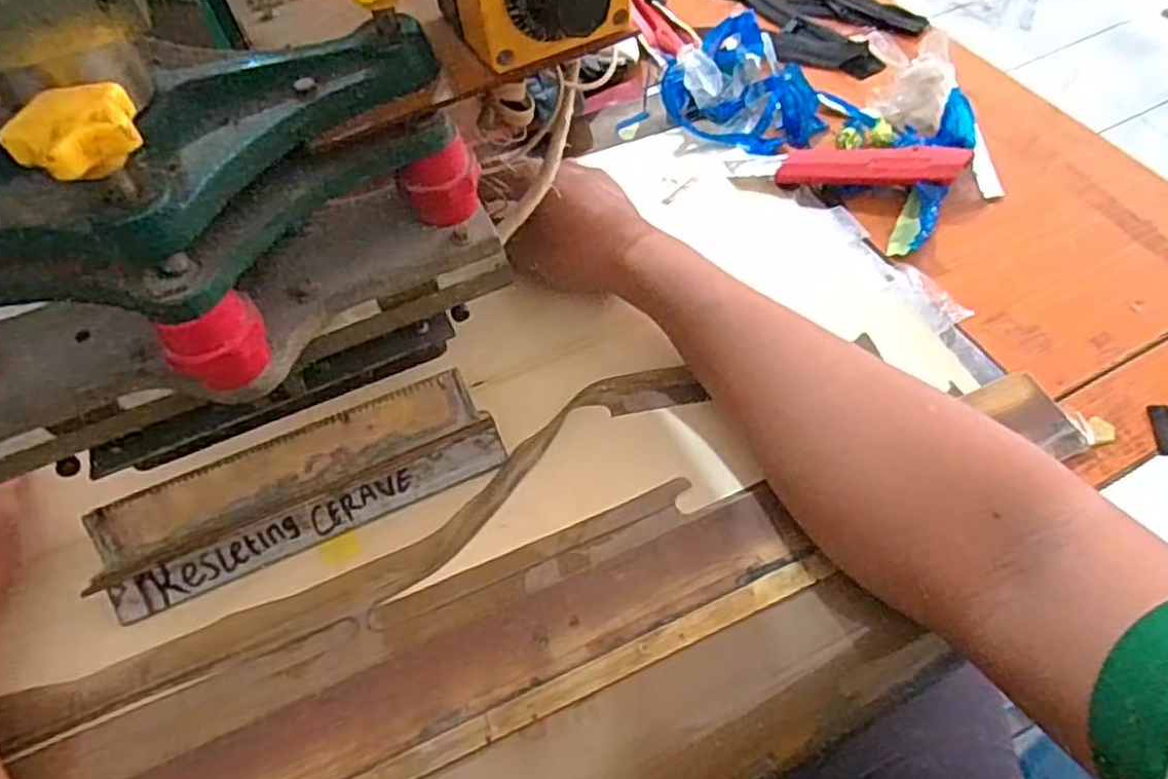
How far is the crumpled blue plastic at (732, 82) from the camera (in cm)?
61.0
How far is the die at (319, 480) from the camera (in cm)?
40.5
